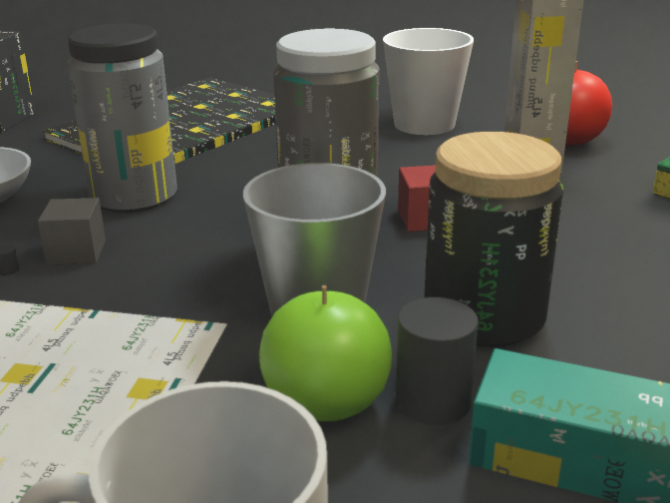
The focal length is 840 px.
### Find the real distance, not the image one, between the cup located at <314, 243> and the spot at <156, 343>. A rough figure will do. Reply in plain English.
It's about 124 mm.

### Determine whether the spot at <604, 122> is located at a distance greater than 500 mm from the camera. Answer yes or no.
Yes

### what is distance between the cube located at <72, 231> and the spot at <554, 201>
A rough figure will do. Reply in plain English.
Approximately 337 mm.

### What is the distance between the camera and the cup located at <314, 243>? A rough figure will do. Reply in plain English.
Approximately 484 mm.

### Please compare the spot at <451, 38> and the cube located at <72, 231> and say which is nearer to the camera. Reply in plain English.
The cube located at <72, 231> is in front.

